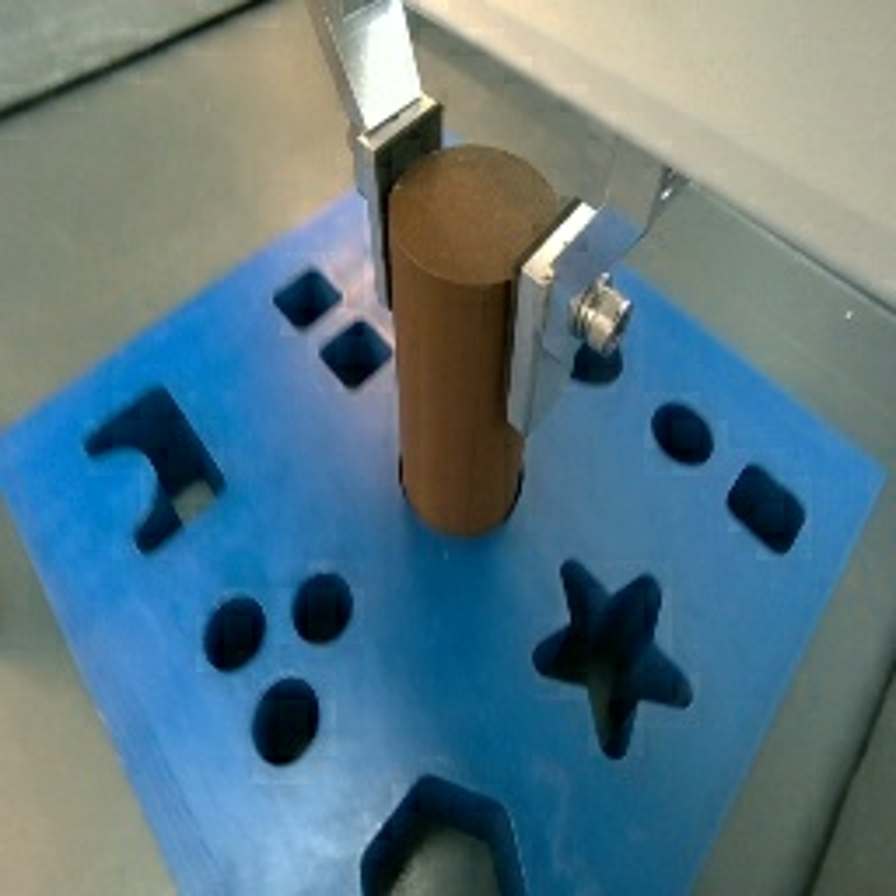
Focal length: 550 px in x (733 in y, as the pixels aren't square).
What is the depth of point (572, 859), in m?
0.139
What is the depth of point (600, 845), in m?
0.141
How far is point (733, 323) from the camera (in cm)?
30.3
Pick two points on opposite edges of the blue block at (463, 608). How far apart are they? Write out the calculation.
Actual size ≈ 25.4 cm
Opposite edges: (41, 408), (759, 748)
Size in pixels = √((759 - 41)² + (748 - 408)²) = 794 px
